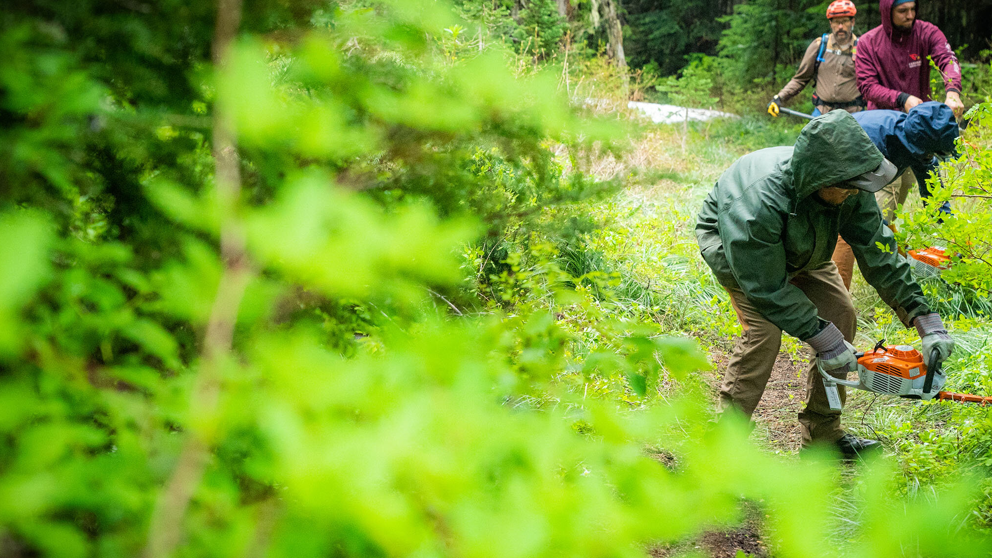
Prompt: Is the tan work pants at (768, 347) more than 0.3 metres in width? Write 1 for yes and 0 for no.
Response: 1

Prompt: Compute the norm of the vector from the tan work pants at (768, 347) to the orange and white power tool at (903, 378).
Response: About 0.47 metres.

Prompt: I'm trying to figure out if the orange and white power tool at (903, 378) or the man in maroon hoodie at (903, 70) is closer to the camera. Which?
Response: The orange and white power tool is closer.

